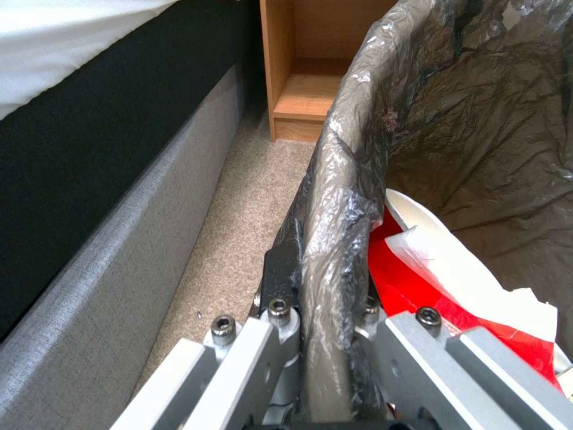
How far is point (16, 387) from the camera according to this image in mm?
270

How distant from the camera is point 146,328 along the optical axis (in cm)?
44.9

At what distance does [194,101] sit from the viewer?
0.54m

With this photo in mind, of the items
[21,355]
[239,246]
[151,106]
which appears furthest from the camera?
[239,246]

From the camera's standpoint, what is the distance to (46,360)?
0.29 metres

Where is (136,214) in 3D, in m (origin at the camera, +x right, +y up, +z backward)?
(-0.208, 0.003, -0.407)

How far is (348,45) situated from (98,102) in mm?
802

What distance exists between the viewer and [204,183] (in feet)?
2.01

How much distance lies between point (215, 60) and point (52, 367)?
46.5 centimetres

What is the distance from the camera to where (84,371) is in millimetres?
338

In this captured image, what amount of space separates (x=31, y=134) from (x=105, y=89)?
9.3 centimetres

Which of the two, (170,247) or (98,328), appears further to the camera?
(170,247)

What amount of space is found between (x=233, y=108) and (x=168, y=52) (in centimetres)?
30.5

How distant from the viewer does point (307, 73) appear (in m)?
0.89

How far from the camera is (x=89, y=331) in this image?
0.34 meters

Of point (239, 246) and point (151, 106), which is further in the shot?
point (239, 246)

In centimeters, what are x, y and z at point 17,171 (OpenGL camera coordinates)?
(-25.3, 3.3, -27.2)

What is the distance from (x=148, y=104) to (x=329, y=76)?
597 mm

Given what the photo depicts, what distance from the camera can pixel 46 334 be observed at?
29.8 cm

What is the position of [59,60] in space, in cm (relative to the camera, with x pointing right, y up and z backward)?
(-22.7, 11.9, -29.0)

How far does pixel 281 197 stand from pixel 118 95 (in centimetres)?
36.9

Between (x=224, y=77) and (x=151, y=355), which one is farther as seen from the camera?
(x=224, y=77)

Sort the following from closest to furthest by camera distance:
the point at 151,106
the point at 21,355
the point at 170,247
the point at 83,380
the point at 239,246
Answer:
the point at 21,355, the point at 83,380, the point at 151,106, the point at 170,247, the point at 239,246
